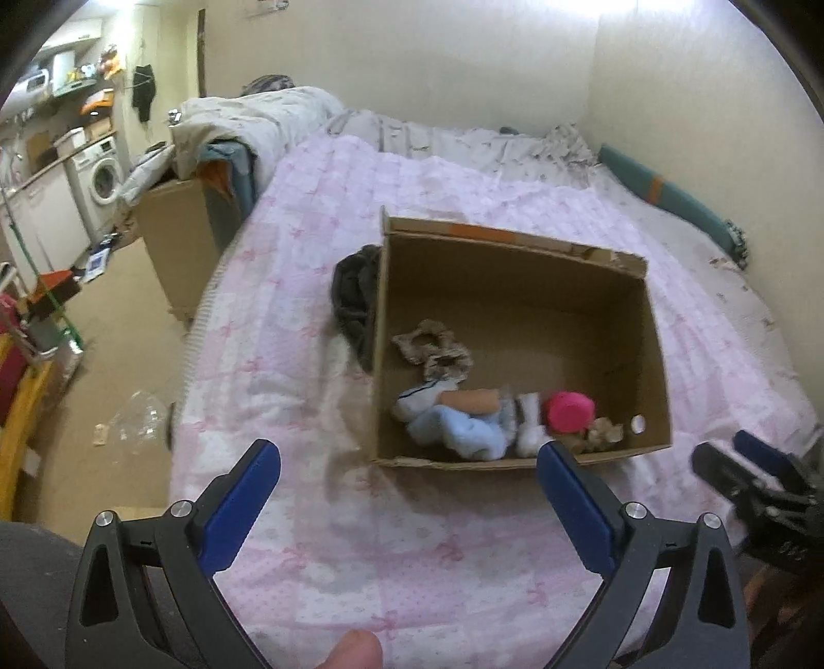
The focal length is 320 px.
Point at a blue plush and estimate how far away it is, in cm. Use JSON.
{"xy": [479, 437], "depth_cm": 22.4}
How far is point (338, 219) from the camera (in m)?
0.528
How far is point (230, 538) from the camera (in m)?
0.066
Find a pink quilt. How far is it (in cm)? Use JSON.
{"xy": [462, 575], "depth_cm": 20.9}
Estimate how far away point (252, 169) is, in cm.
43.7
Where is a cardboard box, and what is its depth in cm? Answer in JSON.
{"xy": [547, 317], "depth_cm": 35.4}
